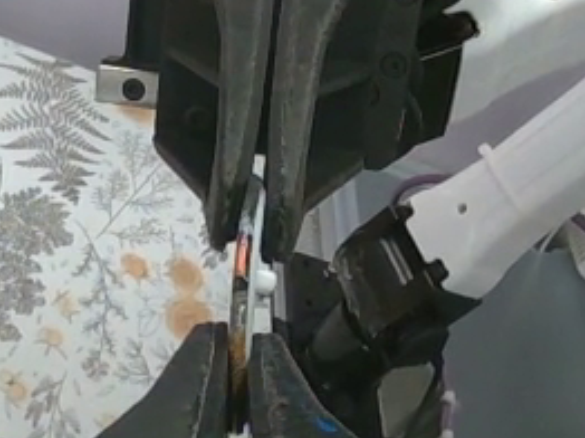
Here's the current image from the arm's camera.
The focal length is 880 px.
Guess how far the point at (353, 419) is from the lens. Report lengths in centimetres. Around 62.3 cm.
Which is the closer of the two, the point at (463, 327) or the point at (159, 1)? The point at (159, 1).
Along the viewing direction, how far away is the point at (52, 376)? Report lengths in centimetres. Around 53.0 cm.
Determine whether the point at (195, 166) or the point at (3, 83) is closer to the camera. The point at (195, 166).
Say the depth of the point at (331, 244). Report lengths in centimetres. Around 75.1 cm.
